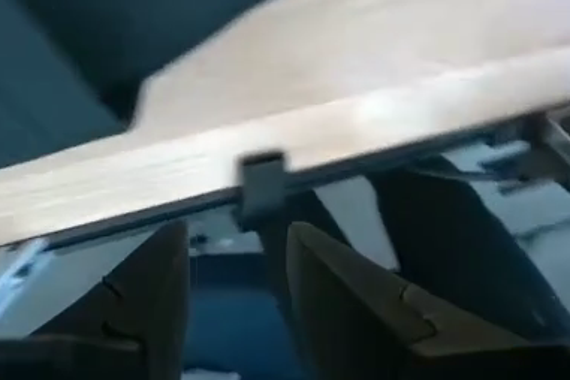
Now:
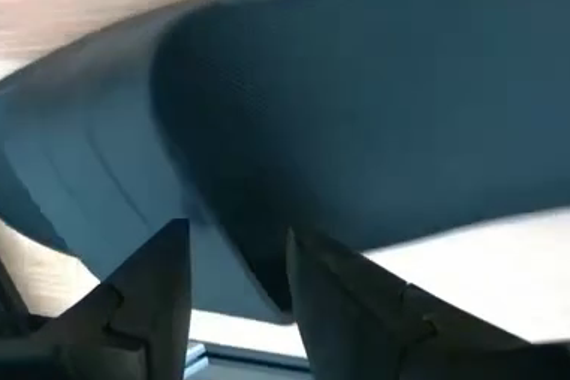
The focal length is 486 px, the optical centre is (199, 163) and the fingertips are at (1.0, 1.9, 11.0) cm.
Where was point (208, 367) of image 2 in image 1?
[54, 259]
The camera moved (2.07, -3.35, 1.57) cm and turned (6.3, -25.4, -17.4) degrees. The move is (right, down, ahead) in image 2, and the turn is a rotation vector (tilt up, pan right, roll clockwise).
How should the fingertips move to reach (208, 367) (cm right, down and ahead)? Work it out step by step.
Match in image 1: (54, 259)
Lens distortion: small
Corrected for the turn = (54, 259) rotated by (-6.3, 25.4, 17.4) degrees = (240, 296)
Disparity in y = 296 - 367 = -71 px
Pixels from centre = 296 - 163 = 133 px
Depth = (focal length * move down - pixels from centre * move ahead) / disparity = (486 * (-3.35) - 133 * 1.57) / (-71) = (-1628.1 - 208.81) / (-71) = -1836.91 / (-71) = 25.9 cm
Right of the camera = (x - centre x) * depth / focal length = (208 - 199) * 25.9 / 486 = 0.5 cm
Down from the camera = (y - centre y) * depth / focal length = (367 - 163) * 25.9 / 486 = 10.9 cm
From the fingertips = (right, down, depth) - fingertips = (0.5, 10.9, 25.9) - (1.0, 1.9, 11.0) = (-0.5, 9.0, 14.9) cm
Between the fingers? no
